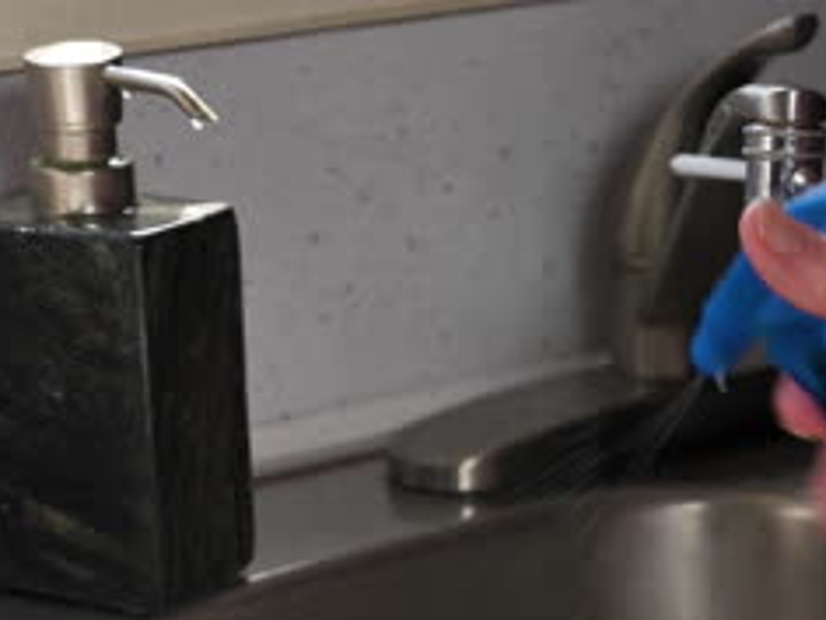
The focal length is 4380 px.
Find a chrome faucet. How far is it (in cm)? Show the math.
Position in the image: (649, 288)
Edges: (474, 495), (813, 19)
Size in pixels = √((813 − 474)² + (495 − 19)²) = 584 px
Physical size ≈ 21.6 cm
Depth = focal length × physical size ÷ size in pixels = 4380 × 21.6 ÷ 584 = 162.0 cm
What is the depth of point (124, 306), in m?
1.402
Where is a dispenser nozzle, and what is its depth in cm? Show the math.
Position in the image: (92, 124)
Edges: (64, 211), (113, 47)
Size in pixels = √((113 − 64)² + (211 − 47)²) = 171 px
Physical size ≈ 5.6 cm
Depth = focal length × physical size ÷ size in pixels = 4380 × 5.6 ÷ 171 = 143.4 cm
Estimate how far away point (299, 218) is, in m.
1.600
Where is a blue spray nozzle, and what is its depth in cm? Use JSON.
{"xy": [792, 327], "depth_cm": 132.6}
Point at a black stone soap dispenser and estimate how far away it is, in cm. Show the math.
Position in the image: (96, 366)
Edges: (75, 43), (124, 611)
Size in pixels = √((124 − 75)² + (611 − 43)²) = 570 px
Physical size ≈ 18.5 cm
Depth = focal length × physical size ÷ size in pixels = 4380 × 18.5 ÷ 570 = 142.2 cm
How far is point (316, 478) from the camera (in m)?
1.612
